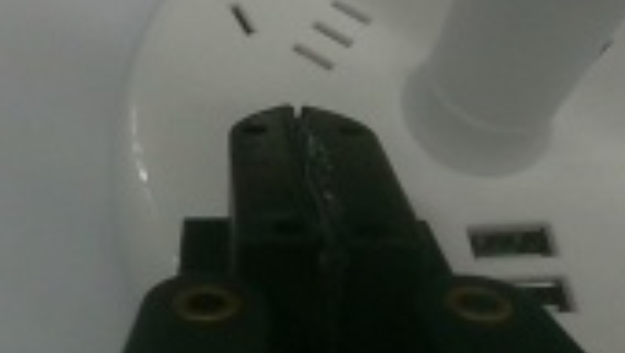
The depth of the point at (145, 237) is 119 millimeters.
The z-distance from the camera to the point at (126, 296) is 141 millimeters.
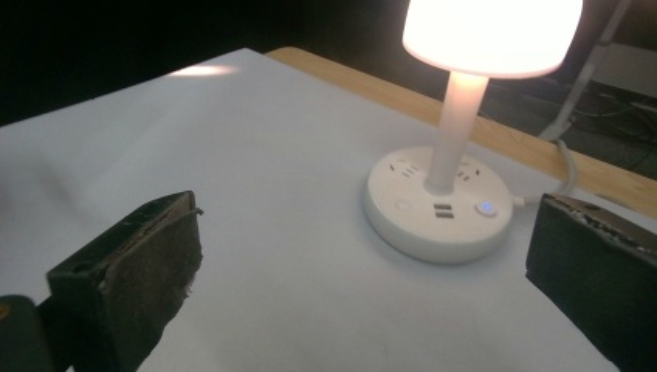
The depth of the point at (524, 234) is 277 millimeters.
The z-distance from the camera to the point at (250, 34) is 818 millimeters.
